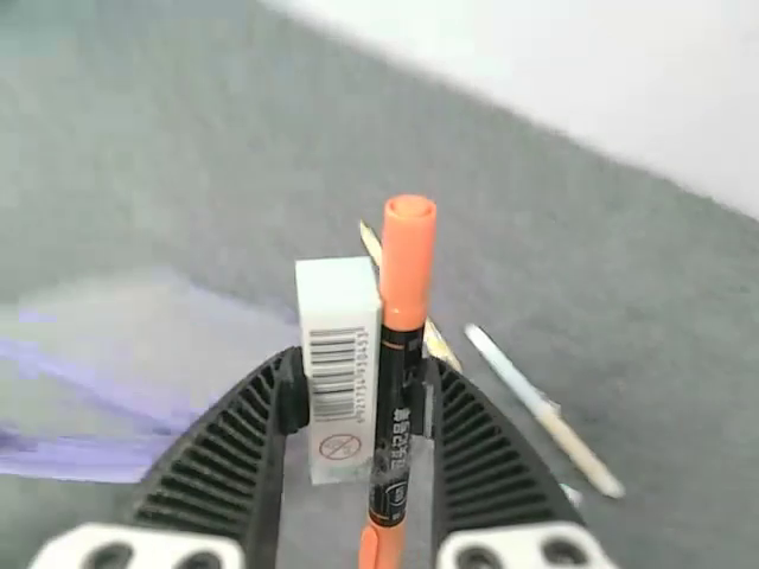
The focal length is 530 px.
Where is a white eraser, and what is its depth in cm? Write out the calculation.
Location: (338, 344)
Endpoints: (304, 372), (378, 367)
Apparent size = sqrt((378 - 304)**2 + (372 - 367)**2) = 74 px
Actual size ~ 1.7 cm
Distance = focal length * actual size / apparent size = 530 * 1.7 / 74 = 12.2 cm
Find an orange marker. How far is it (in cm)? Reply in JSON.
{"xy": [402, 273], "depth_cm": 11.1}
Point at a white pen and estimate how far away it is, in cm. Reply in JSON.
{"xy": [535, 403], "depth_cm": 39.0}
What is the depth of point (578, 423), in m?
0.388
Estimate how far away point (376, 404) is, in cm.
13.0
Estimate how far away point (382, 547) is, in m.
0.159
